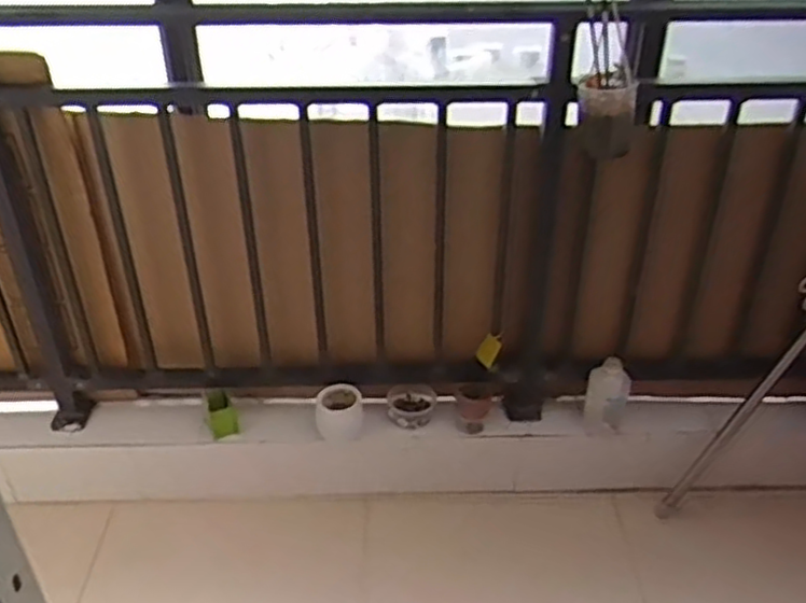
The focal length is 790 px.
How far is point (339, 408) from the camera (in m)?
1.739
